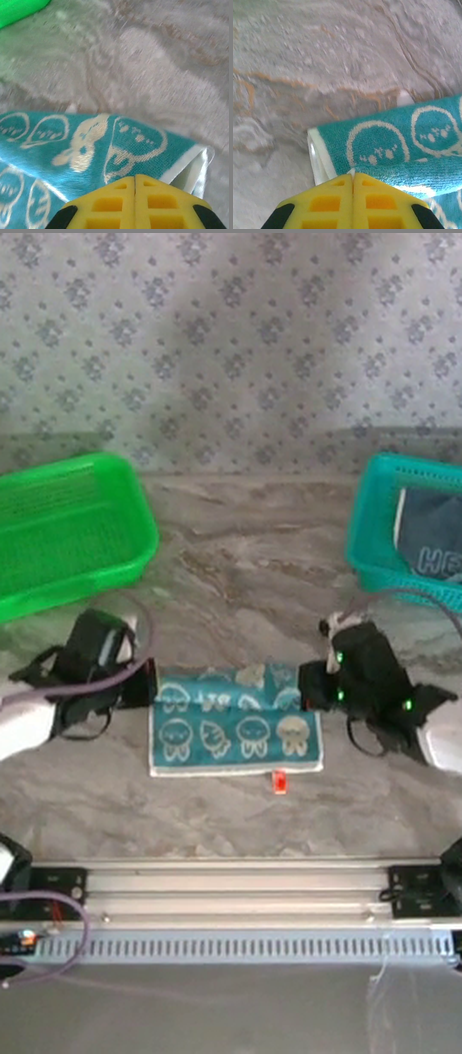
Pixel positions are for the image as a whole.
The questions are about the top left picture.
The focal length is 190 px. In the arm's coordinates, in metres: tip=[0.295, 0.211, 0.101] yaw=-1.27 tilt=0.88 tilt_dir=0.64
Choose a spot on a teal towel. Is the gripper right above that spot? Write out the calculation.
Teal towel: pixel (75, 138)
Going straight down, the gripper lands at: (170, 185)
Gap right in the picture ~ -0.079 m
Gap up in the picture ~ 0.043 m
Picture right, in the arm's axes = (cos(yaw), sin(yaw)) = (cos(-1.27), sin(-1.27)) = (0.296, -0.955)
Picture up, in the arm's axes = (-sin(yaw), cos(yaw)) = (0.955, 0.296)
Move = gap right * picture right + gap up * picture up = -0.079 * (0.296, -0.955) + 0.043 * (0.955, 0.296) = (0.018, 0.088) m
New position = tip + move = (0.295, 0.211) + (0.018, 0.088) = (0.313, 0.299) m
Length of the move = sqrt(0.018**2 + 0.088**2) = 0.090 m
Lined up (within 0.02 m)? 0.090 >= 0.02, so no
